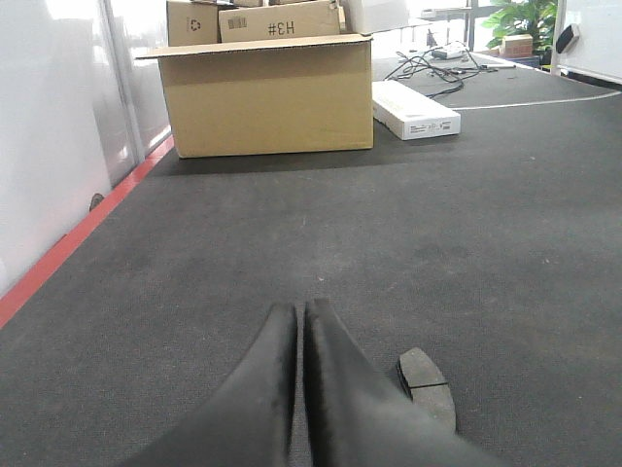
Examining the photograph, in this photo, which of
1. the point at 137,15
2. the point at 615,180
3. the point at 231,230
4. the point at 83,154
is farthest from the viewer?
the point at 137,15

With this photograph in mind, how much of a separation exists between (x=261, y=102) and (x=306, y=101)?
9.7cm

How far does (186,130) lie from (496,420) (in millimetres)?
883

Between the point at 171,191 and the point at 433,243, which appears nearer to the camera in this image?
the point at 433,243

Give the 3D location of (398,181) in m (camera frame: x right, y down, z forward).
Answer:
(0.183, -0.059, 0.885)

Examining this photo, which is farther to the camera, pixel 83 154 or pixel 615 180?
pixel 83 154

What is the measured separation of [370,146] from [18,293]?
73.5 centimetres

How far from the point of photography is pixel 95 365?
48.1 centimetres

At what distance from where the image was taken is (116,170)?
3.445 ft

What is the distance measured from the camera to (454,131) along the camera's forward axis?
3.707 feet

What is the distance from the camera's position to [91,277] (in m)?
0.64

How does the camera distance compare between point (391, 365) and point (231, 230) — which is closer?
point (391, 365)

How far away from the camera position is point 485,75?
1.84 metres

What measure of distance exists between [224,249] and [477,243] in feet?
1.14

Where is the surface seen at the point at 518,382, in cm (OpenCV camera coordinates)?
(18.9, 14.6, 41.8)

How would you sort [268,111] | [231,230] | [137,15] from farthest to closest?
[137,15] > [268,111] > [231,230]

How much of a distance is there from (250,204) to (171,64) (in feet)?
1.30

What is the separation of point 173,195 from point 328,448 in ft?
2.88

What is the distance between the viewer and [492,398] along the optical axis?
40.5cm

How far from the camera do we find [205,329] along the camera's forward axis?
0.52 m

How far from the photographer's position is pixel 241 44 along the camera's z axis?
967 millimetres

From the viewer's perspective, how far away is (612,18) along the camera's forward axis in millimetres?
1464

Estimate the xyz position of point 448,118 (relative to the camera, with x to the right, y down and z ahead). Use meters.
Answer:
(0.346, -0.221, 1.121)
